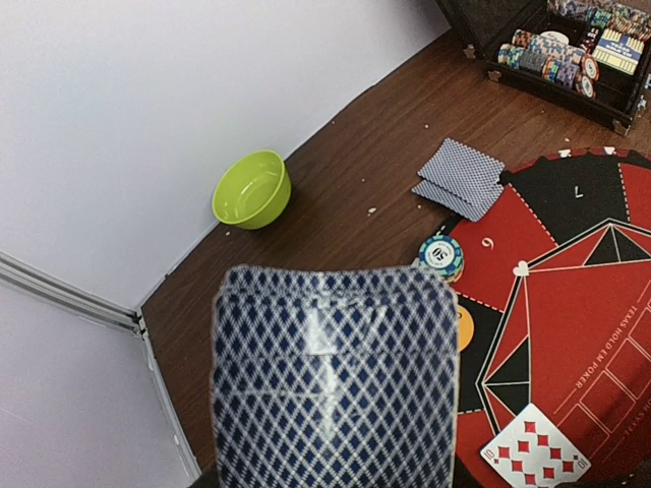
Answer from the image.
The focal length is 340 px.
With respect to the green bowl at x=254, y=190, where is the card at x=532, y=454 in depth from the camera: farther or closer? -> Closer.
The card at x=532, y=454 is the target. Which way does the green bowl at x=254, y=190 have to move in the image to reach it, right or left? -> Right.
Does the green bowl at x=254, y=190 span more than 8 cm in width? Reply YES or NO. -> YES.
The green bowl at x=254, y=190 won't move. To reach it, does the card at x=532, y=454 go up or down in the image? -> Up.
